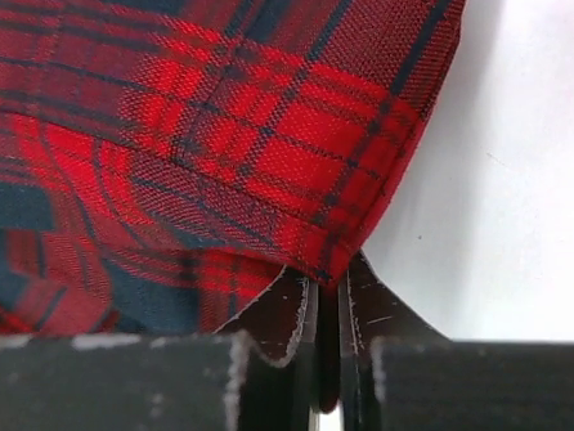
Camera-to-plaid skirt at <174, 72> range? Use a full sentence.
The camera is separated from the plaid skirt at <174, 72> by 136 mm.
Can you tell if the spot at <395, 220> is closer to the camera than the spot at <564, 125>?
no
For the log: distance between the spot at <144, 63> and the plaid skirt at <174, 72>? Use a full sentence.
The distance from the spot at <144, 63> to the plaid skirt at <174, 72> is 10 mm.
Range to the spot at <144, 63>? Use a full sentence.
From the viewpoint of this photo, the spot at <144, 63> is 139 mm away.
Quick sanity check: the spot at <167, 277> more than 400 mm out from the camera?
no
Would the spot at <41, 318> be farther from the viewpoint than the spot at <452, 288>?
yes
